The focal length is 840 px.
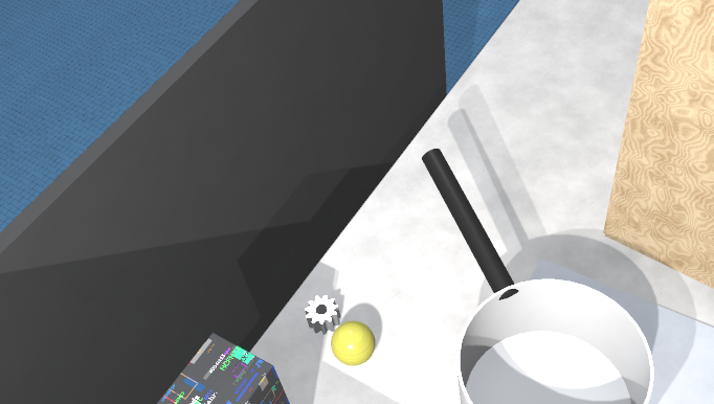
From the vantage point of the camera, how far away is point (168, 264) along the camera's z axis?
3.502 ft

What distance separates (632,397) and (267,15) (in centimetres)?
61.5

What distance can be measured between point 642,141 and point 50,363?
0.68 meters

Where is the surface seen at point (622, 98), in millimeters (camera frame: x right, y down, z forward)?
(332, -129, 1042)

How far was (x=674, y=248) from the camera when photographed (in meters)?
0.86

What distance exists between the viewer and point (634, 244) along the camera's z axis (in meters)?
0.90

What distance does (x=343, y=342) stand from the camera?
83.2 centimetres

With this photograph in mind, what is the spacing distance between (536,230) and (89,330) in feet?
1.74

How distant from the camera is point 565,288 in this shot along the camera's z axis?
78.7cm

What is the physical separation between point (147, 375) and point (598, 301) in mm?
629

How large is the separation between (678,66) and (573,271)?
27.9cm

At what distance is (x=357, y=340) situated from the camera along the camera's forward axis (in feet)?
2.73

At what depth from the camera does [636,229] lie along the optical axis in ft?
2.89

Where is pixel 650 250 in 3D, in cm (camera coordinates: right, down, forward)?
(31.4, 5.2, 88.9)

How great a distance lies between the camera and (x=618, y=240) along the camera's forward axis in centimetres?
91.2

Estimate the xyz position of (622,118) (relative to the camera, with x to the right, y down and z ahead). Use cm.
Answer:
(32.6, -10.2, 102.2)

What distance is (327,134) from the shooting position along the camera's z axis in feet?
4.24
